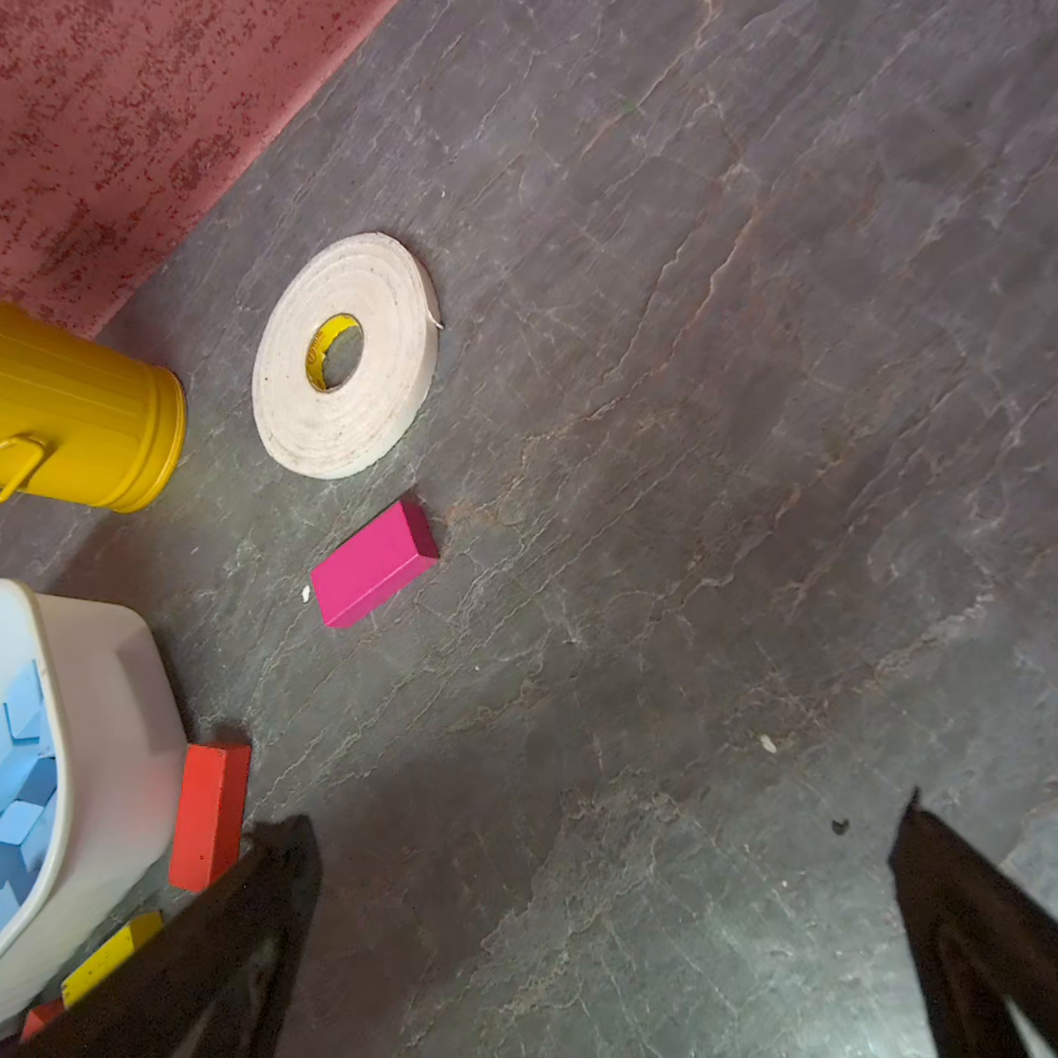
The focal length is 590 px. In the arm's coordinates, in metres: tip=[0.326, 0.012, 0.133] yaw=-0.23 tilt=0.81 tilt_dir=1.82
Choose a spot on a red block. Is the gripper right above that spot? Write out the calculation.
Red block: pixel (218, 765)
Where the gripper would land: (759, 760)
Offset right in the image ≈ -0.254 m
Offset up in the image ≈ -0.015 m
Image right, in the arm's axes = (cos(yaw), sin(yaw)) = (cos(-0.23), sin(-0.23)) = (0.974, -0.228)
Image up, in the arm's axes = (-sin(yaw), cos(yaw)) = (0.228, 0.974)
Move = offset right × image right + offset up × image up = -0.254 × (0.974, -0.228) + (-0.015) × (0.228, 0.974) = (-0.251, 0.043) m
Target = tip + move = (0.326, 0.012) + (-0.251, 0.043) = (0.075, 0.055) m
Length of the move = √((-0.251)² + 0.043²) = 0.255 m
Lined up (within 0.02 m)? 0.255 ≥ 0.02, so no
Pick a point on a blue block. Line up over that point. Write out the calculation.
Blue block: pixel (24, 699)
Where the gripper would land: (759, 760)
Offset right in the image ≈ -0.398 m
Offset up in the image ≈ 0.010 m
Image right, in the arm's axes = (cos(yaw), sin(yaw)) = (cos(-0.23), sin(-0.23)) = (0.974, -0.228)
Image up, in the arm's axes = (-sin(yaw), cos(yaw)) = (0.228, 0.974)
Move = offset right × image right + offset up × image up = -0.398 × (0.974, -0.228) + 0.010 × (0.228, 0.974) = (-0.385, 0.100) m
Target = tip + move = (0.326, 0.012) + (-0.385, 0.100) = (-0.059, 0.112) m
Length of the move = √((-0.385)² + 0.100²) = 0.398 m
Lined up before the move (within 0.02 m)? 0.398 ≥ 0.02, so no
